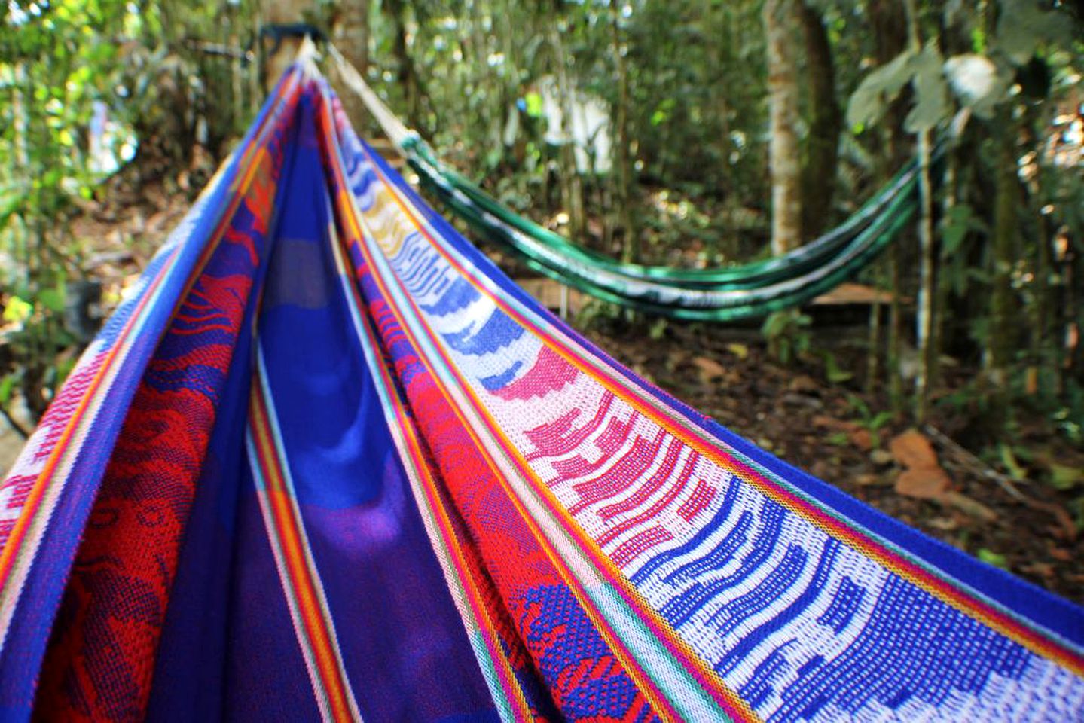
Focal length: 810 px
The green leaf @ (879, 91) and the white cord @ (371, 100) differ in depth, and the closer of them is the green leaf.
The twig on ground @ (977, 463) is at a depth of 7.9 ft.
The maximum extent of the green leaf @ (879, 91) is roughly 0.7 ft.
